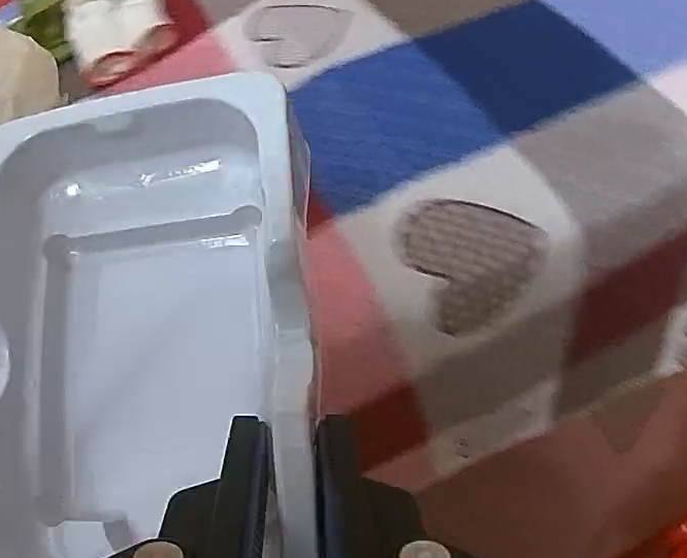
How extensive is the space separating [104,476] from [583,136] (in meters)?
0.201

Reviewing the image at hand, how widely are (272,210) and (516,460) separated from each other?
0.886 m

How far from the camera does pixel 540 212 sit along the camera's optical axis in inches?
8.46

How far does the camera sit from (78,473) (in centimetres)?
13.1

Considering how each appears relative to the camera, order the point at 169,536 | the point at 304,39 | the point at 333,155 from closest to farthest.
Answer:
the point at 169,536
the point at 333,155
the point at 304,39

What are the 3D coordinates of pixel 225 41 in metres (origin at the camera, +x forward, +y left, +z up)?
(0.307, 0.060, 0.122)

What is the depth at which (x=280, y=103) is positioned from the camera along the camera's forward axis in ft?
0.404

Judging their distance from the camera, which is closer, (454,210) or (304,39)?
(454,210)

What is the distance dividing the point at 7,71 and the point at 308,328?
0.416ft

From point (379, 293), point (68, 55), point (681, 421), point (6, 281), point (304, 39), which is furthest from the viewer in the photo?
point (681, 421)

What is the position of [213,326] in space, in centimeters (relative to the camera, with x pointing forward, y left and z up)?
(14.0, 2.9, -1.1)

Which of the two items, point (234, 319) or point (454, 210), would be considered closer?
point (234, 319)

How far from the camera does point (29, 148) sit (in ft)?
0.423

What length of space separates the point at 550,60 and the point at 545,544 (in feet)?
2.541

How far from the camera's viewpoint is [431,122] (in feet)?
0.809

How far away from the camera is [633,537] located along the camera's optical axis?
0.804m

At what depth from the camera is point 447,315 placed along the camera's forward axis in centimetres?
21.1

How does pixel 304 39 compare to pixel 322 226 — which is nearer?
pixel 322 226

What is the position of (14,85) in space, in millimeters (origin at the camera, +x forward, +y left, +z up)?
(164, 97, 58)

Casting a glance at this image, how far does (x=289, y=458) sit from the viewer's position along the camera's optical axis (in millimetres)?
110

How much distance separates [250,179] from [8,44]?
104 mm

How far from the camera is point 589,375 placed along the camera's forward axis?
306mm

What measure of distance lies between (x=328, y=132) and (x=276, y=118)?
13.5 cm
